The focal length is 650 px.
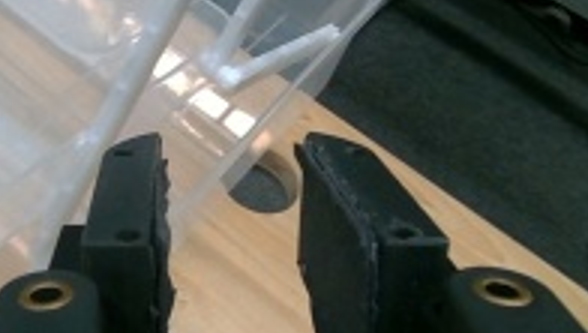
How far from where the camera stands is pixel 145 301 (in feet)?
0.241

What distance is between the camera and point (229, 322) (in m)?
0.321

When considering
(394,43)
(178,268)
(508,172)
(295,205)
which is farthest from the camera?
(394,43)

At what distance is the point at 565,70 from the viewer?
6.137 ft

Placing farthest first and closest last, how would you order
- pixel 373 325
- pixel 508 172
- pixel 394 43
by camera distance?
pixel 394 43, pixel 508 172, pixel 373 325

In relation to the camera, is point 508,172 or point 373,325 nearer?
point 373,325

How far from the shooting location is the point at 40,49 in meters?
0.376

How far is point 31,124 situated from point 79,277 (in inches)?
11.82

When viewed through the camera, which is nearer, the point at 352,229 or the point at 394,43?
the point at 352,229

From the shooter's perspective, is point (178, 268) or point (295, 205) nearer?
point (178, 268)

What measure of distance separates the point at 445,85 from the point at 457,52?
0.149 meters

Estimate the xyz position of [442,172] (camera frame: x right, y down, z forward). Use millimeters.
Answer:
(305, 11, 1455)

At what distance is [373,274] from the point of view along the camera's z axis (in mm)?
77

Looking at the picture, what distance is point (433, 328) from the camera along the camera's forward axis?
0.250 feet

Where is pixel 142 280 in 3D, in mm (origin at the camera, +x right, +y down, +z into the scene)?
(-17, 13, 73)

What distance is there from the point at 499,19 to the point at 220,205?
1.731m

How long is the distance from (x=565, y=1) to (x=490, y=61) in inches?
10.02

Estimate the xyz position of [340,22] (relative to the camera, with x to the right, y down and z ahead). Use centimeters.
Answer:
(2.2, -7.3, 33.8)

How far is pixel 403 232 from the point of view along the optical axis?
79 mm

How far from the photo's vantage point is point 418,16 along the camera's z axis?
5.899 feet

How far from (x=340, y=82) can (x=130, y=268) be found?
4.815 ft

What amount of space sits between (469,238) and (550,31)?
1.717m

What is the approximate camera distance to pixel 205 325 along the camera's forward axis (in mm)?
315
